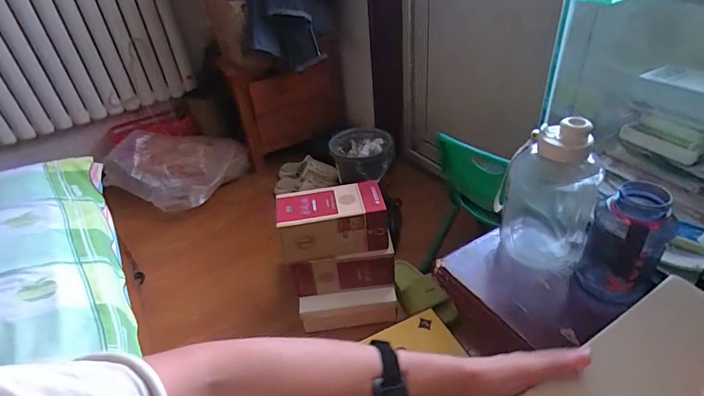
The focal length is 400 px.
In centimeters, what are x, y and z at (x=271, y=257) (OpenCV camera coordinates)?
(-29.1, 21.5, 146.5)

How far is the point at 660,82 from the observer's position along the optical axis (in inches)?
26.55

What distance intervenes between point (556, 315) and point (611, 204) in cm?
19.6

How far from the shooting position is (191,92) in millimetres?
1720

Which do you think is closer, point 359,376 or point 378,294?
point 359,376

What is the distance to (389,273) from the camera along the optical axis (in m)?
1.144

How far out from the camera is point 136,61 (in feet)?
5.285

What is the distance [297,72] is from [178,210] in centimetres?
70.0

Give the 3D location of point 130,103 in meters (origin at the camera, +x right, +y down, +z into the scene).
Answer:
(-0.938, -0.398, 1.709)

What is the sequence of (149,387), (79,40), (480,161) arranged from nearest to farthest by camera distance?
(149,387) < (480,161) < (79,40)

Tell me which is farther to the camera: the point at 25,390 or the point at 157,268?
the point at 157,268

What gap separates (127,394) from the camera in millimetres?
258

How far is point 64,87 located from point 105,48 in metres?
0.221

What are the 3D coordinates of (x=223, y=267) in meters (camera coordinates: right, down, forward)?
(-0.472, 0.255, 1.486)

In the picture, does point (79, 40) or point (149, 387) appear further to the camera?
point (79, 40)

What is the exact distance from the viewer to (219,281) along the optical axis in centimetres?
146.7

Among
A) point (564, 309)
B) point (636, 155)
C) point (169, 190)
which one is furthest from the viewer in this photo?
point (169, 190)

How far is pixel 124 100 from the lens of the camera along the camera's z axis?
66.45 inches

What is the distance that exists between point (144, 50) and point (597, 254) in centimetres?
169.4

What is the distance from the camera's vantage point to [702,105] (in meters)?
0.631

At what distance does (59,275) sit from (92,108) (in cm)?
100.0

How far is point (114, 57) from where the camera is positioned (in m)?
1.577

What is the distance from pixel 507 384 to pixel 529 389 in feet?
0.069
